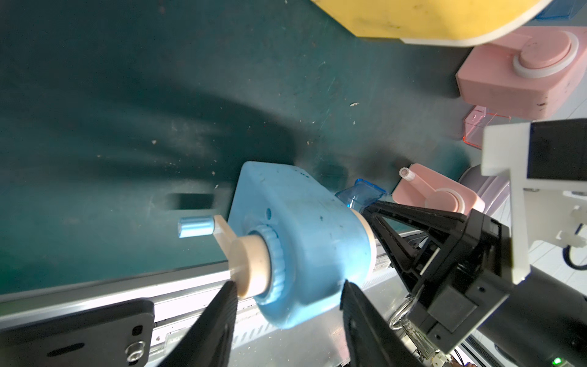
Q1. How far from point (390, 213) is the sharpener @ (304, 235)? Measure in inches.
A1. 5.3 inches

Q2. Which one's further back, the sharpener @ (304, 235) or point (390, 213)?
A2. Point (390, 213)

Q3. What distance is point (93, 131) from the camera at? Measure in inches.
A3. 3.5 inches

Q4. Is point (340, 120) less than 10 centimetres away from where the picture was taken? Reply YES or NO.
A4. NO

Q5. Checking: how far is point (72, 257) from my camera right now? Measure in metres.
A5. 0.109 metres

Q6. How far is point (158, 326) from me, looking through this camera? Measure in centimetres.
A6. 16.3 centimetres

